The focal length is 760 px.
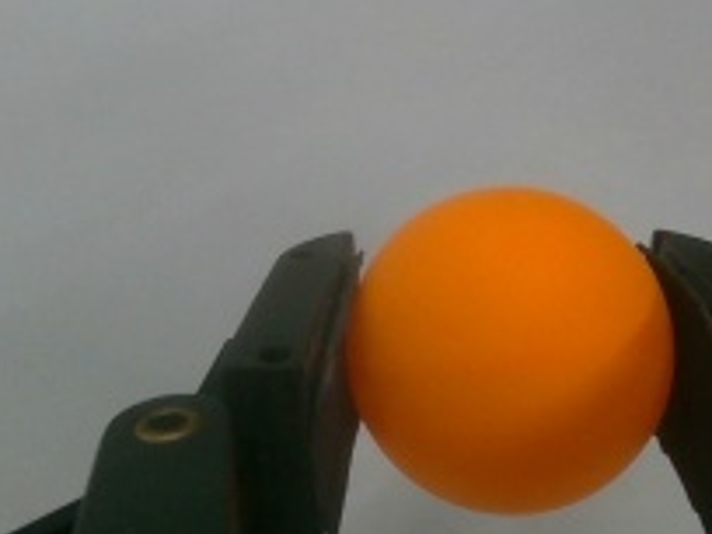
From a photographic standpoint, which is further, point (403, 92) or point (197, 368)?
point (403, 92)

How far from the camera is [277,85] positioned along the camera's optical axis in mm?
222

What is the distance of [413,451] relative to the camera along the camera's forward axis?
0.078 m

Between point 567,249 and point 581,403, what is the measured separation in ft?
0.048

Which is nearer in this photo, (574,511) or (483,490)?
(483,490)

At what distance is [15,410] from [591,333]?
0.134 metres

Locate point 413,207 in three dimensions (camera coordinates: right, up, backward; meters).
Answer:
(0.016, 0.016, -0.209)

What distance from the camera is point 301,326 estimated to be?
0.253 feet

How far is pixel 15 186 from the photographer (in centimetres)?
19.0

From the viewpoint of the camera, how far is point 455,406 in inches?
2.78

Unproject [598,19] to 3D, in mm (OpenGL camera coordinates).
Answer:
(89, 91, -267)

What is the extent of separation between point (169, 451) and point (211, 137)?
0.153 m

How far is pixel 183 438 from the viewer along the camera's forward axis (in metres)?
0.068

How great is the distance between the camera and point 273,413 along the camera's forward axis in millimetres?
71

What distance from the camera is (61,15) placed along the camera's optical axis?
0.220 meters

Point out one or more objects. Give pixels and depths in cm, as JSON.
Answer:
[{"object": "orange ball", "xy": [511, 350], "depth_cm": 6.8}]

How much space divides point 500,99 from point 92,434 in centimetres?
15.2

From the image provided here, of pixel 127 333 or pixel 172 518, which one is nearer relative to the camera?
pixel 172 518
